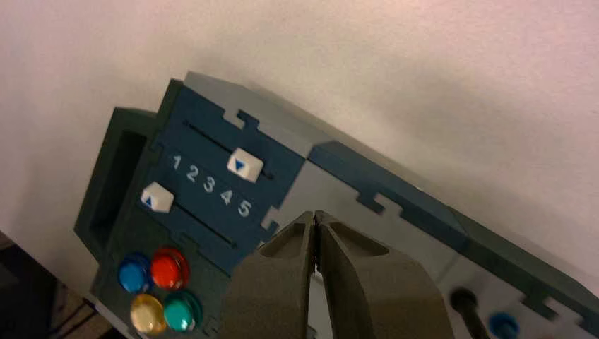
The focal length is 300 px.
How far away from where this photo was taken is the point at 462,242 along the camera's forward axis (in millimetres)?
160

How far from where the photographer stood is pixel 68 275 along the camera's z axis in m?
0.39

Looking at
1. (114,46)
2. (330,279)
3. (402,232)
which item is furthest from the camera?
(114,46)

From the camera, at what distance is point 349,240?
4.04 inches

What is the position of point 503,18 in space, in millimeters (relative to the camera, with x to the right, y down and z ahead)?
(149, -110, 213)

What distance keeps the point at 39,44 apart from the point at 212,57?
0.792 feet

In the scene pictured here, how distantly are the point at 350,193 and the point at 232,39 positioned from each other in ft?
0.63

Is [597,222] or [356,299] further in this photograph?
[597,222]

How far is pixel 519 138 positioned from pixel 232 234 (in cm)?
21.9

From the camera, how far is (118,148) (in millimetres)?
228

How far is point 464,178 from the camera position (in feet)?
0.77

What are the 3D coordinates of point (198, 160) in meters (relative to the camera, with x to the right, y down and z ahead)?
(-0.066, -0.007, 0.205)

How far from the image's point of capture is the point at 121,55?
0.32 meters

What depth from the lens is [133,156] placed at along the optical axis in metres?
0.24

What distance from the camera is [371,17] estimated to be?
240mm

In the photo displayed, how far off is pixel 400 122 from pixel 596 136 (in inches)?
5.07

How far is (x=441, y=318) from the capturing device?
0.07 meters

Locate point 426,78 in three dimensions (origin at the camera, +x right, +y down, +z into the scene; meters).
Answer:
(0.103, -0.073, 0.233)

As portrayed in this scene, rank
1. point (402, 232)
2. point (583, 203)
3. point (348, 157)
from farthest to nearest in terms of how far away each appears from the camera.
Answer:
1. point (583, 203)
2. point (348, 157)
3. point (402, 232)

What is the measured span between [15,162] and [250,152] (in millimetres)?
399

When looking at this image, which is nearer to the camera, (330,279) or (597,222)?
(330,279)

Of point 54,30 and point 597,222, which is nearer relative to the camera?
point 597,222

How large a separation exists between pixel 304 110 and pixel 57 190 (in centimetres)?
33.8
